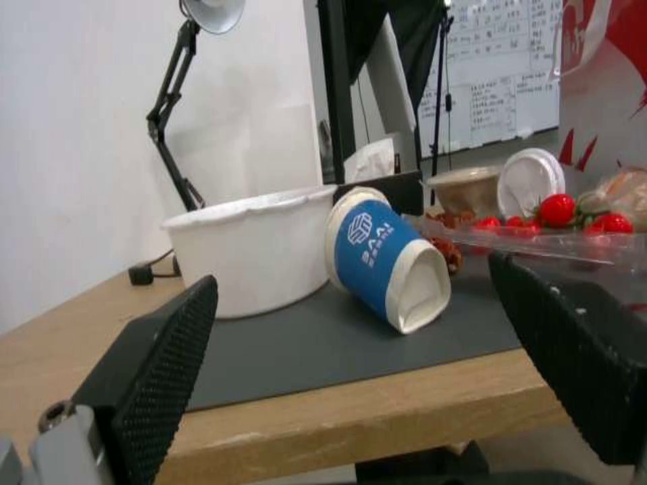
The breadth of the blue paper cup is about 0.07 meters.
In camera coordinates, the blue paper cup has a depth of 0.28 meters.
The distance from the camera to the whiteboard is 2.46 meters.
